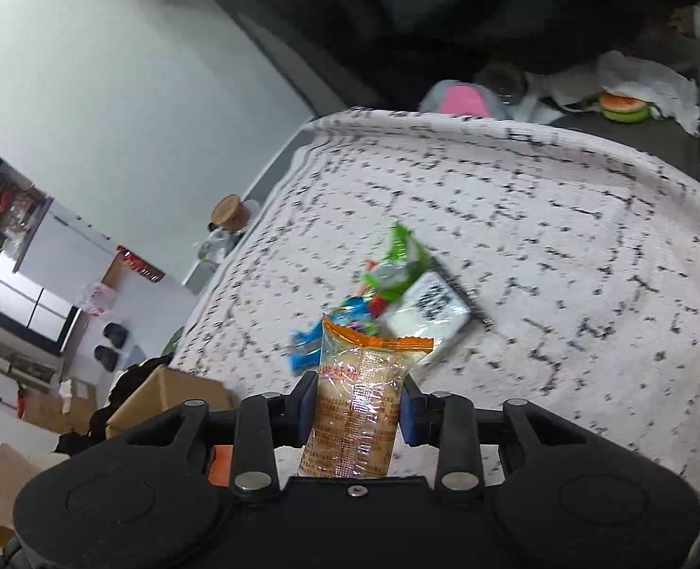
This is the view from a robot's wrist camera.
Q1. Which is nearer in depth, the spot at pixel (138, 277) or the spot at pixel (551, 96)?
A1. the spot at pixel (551, 96)

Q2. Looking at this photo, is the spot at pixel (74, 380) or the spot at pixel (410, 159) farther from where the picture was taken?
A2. the spot at pixel (74, 380)

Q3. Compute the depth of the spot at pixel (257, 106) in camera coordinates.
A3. around 124.4 centimetres

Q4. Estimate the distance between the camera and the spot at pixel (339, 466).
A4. around 11.4 centimetres

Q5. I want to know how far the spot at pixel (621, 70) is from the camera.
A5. around 24.3 centimetres

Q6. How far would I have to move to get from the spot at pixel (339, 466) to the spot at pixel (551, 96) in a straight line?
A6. around 40.9 centimetres

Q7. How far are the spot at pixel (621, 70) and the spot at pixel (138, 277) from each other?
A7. around 218.6 centimetres

